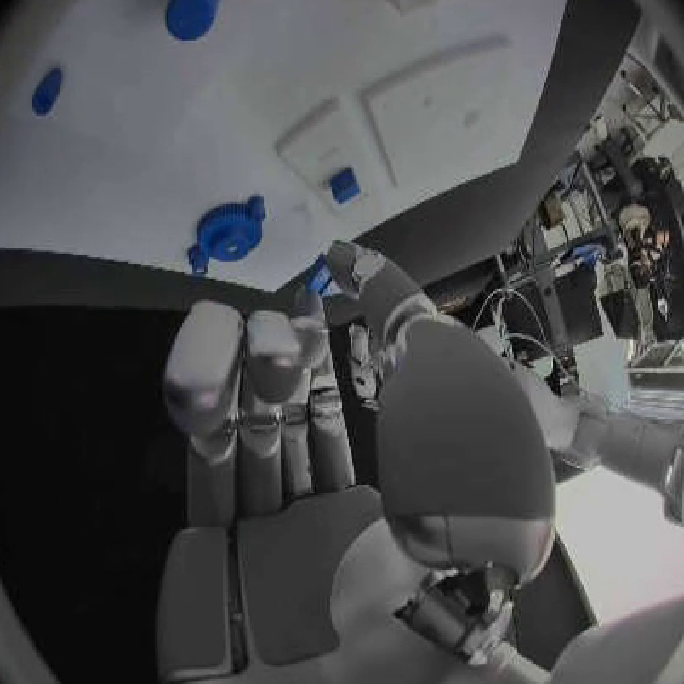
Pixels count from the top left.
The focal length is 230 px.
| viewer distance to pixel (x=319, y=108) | 0.12 m |
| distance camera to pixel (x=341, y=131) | 0.14 m |
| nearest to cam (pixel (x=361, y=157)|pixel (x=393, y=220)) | pixel (x=361, y=157) |
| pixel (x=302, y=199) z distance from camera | 0.20 m |
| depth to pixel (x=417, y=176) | 0.21 m |
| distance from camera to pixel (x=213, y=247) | 0.18 m |
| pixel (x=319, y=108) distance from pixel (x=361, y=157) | 0.06 m |
